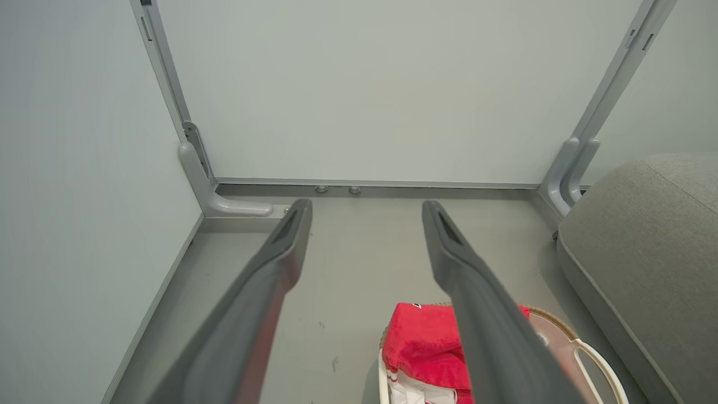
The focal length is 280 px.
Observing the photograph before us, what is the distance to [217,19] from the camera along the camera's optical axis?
0.528 metres

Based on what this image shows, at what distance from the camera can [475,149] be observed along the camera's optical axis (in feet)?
2.463

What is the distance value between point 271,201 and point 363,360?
53.8 cm

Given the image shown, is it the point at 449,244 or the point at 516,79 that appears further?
the point at 516,79

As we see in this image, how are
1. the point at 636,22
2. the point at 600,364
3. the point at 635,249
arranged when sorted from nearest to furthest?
the point at 600,364, the point at 635,249, the point at 636,22

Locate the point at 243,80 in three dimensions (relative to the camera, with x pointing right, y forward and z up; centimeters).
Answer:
(-26.6, 60.8, 29.8)

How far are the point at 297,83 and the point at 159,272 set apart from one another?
48.4 centimetres

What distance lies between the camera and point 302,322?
1.861 ft

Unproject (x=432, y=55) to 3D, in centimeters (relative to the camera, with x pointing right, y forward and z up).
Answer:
(15.6, 59.1, 34.3)

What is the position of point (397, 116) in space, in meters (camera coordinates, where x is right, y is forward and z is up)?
(0.093, 0.681, 0.238)

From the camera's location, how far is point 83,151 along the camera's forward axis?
32.6 centimetres

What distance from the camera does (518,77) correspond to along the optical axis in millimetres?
628

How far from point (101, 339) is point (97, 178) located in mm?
222

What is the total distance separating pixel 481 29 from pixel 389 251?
0.546 meters

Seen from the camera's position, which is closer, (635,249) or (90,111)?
(90,111)

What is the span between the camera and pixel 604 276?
1.620ft

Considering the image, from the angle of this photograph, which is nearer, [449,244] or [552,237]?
[449,244]

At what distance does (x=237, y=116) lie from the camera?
26.10 inches

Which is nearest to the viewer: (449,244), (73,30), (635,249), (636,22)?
(449,244)

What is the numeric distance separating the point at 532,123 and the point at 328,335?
0.724 metres

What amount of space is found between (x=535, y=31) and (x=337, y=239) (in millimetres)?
662

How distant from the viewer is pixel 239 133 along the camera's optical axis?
0.693 meters

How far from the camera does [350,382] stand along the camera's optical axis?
48.9 centimetres
